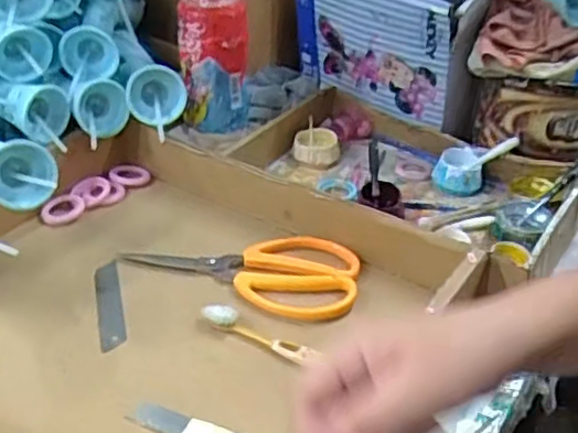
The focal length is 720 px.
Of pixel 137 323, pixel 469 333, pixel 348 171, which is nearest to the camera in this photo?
pixel 469 333

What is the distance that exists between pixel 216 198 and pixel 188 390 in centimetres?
22.9

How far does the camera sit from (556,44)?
0.65 metres

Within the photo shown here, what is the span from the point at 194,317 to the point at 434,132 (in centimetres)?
33.1

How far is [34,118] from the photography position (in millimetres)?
631

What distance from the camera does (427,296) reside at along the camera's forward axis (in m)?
0.57

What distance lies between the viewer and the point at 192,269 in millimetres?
573

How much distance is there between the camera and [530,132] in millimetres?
675

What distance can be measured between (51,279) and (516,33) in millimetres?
452

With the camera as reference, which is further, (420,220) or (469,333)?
(420,220)

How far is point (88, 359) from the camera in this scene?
0.49 metres

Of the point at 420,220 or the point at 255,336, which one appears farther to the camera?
the point at 420,220

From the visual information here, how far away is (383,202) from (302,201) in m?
0.08

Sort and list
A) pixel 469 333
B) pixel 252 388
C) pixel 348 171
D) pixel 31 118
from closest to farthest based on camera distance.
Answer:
pixel 469 333, pixel 252 388, pixel 31 118, pixel 348 171

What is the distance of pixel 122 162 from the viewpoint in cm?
70.4

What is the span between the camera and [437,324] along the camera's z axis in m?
0.33

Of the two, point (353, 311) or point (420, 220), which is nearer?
point (353, 311)

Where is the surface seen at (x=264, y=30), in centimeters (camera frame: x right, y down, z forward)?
(-2.5, -19.4, 76.9)

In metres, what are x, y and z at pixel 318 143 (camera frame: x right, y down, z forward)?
(0.031, -0.074, 0.749)

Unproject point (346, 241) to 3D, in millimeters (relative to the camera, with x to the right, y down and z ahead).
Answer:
(49, 22, 599)

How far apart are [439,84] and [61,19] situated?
371 millimetres

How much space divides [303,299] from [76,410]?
182 mm

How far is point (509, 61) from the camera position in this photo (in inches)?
25.27
